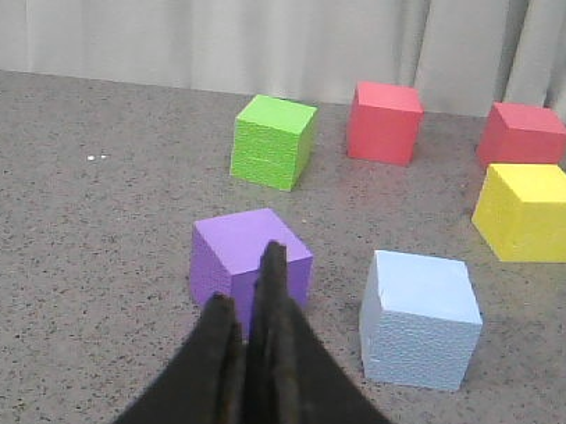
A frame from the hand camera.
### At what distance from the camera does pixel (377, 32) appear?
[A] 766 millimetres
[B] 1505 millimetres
[A]

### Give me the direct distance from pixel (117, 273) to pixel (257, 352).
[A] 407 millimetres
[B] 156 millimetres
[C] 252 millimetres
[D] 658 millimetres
[A]

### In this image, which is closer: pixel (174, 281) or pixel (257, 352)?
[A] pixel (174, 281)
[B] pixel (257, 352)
[B]

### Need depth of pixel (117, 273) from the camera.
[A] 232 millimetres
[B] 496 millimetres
[B]

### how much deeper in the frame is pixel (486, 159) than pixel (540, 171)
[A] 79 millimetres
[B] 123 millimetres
[B]

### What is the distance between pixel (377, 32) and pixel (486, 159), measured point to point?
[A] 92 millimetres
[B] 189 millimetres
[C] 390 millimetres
[B]

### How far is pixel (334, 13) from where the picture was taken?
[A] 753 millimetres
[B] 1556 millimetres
[A]

